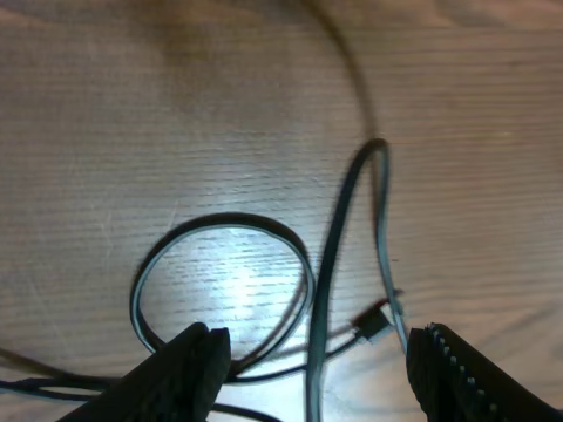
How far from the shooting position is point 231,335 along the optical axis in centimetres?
21.8

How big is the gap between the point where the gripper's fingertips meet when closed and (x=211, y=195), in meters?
0.108

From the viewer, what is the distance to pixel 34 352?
0.203 meters

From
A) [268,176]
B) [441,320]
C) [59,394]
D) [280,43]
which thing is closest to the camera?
[280,43]

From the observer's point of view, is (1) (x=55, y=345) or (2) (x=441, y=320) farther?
(2) (x=441, y=320)

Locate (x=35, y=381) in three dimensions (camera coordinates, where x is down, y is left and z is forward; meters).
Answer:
(0.089, 0.127, 0.209)

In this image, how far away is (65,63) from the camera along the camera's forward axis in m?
0.158

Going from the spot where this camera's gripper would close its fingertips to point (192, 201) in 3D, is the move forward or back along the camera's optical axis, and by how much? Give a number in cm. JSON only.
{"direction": "forward", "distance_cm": 9.1}

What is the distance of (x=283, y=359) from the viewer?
229mm

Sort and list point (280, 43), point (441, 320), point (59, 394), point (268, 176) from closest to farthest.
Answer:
point (280, 43)
point (268, 176)
point (59, 394)
point (441, 320)

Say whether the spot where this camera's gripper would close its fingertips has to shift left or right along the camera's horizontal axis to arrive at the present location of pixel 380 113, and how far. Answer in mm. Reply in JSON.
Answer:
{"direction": "right", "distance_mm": 40}

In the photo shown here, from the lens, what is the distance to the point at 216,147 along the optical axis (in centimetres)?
17.8

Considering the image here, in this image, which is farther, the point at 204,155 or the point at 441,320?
the point at 441,320

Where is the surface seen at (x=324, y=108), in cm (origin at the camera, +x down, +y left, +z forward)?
(-4.8, -2.0, 17.8)

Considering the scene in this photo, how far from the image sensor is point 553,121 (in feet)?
0.650

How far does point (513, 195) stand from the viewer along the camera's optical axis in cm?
21.2

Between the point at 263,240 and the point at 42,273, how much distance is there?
0.339ft

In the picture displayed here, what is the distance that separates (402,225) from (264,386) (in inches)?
5.10

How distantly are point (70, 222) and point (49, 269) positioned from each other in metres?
0.027

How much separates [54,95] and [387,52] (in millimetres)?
143

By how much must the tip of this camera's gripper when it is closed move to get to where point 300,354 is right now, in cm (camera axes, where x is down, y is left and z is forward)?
(5.3, -0.4, 13.6)

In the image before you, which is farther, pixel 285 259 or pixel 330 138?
pixel 285 259

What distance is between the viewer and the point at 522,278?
0.237 m

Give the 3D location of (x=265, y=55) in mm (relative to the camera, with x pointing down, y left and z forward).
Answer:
(-67, 6, 166)

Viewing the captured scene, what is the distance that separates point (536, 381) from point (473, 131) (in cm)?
22.1

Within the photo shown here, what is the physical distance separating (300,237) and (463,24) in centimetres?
13.1

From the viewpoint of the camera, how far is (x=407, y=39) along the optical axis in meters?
0.171
